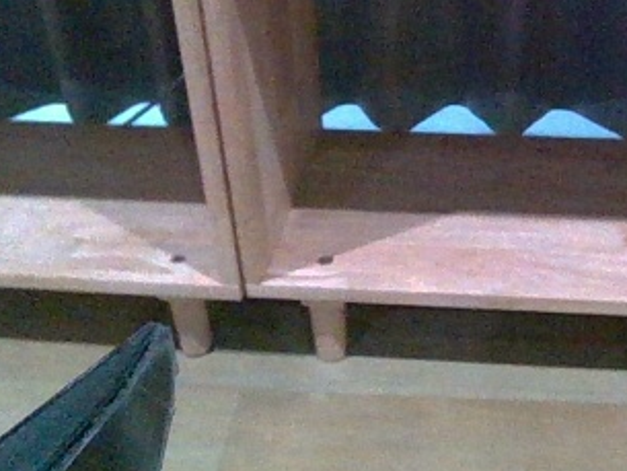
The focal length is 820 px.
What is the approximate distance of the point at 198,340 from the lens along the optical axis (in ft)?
2.917

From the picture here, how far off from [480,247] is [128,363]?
740 mm

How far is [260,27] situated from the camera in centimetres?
68.7

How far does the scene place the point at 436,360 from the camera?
2.791ft

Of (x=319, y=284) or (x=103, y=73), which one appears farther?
(x=103, y=73)

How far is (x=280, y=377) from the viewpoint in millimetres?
855

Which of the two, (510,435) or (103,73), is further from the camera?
(103,73)

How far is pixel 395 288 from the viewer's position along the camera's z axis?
77.5cm

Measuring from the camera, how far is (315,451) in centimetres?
78.6

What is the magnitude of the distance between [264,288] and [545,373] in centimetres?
29.5

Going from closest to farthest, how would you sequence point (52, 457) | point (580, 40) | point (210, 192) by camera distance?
1. point (52, 457)
2. point (210, 192)
3. point (580, 40)

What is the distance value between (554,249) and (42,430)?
759 mm

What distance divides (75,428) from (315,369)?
0.781 metres

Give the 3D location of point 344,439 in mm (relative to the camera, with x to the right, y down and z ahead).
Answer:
(31, 191, 792)

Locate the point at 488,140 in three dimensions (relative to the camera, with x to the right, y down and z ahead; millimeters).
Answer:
(206, -111, 946)

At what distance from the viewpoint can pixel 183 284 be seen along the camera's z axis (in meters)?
0.806

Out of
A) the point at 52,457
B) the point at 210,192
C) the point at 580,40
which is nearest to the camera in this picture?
the point at 52,457

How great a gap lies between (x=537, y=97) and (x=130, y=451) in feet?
2.918

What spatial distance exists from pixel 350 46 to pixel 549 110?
243mm

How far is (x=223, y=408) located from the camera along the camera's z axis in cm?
83.4

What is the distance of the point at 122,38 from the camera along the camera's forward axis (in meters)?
0.978

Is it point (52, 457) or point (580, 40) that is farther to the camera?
point (580, 40)

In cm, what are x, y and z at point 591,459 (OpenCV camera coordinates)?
(25.5, 20.7, 74.0)
